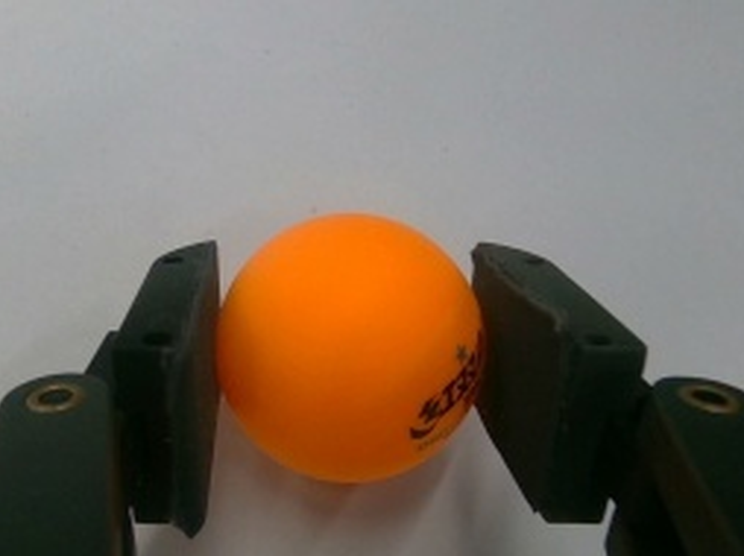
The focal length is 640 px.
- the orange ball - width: 1.4 inches.
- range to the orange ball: 2.9 inches.
